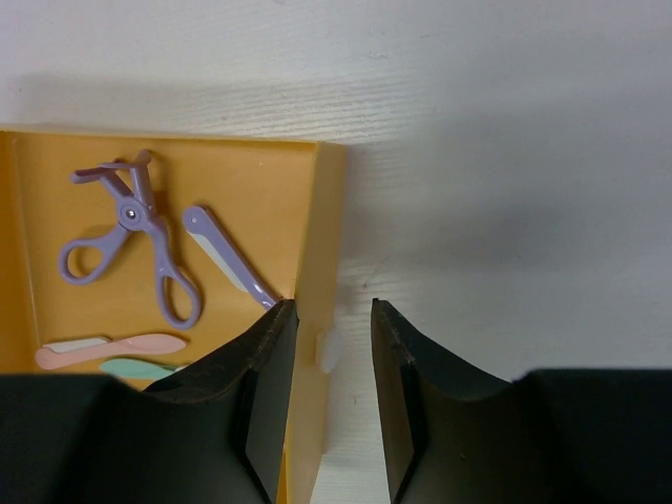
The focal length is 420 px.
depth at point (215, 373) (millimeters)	81
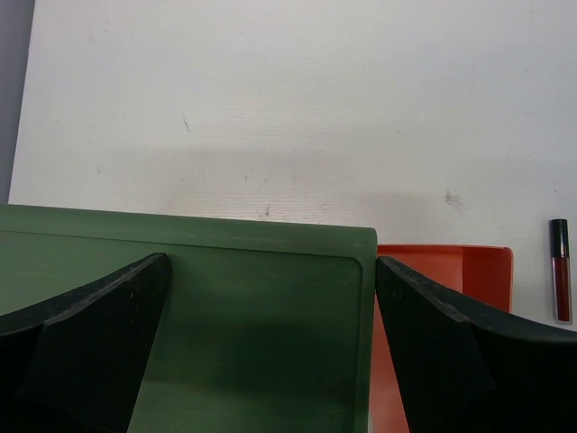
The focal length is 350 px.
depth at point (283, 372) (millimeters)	144
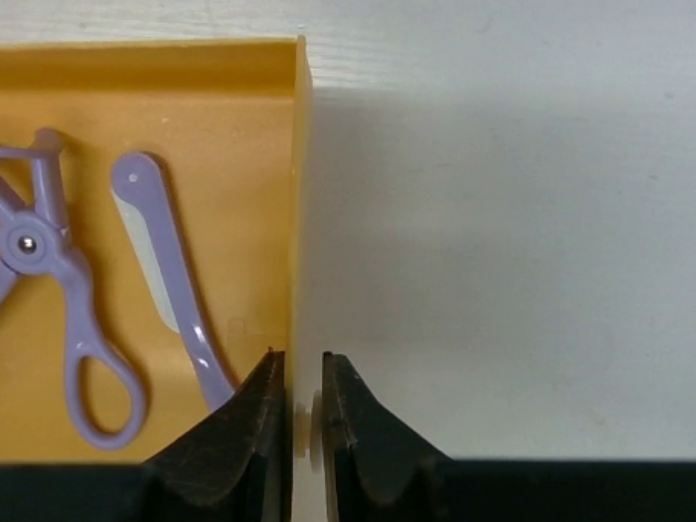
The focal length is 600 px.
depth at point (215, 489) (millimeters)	66
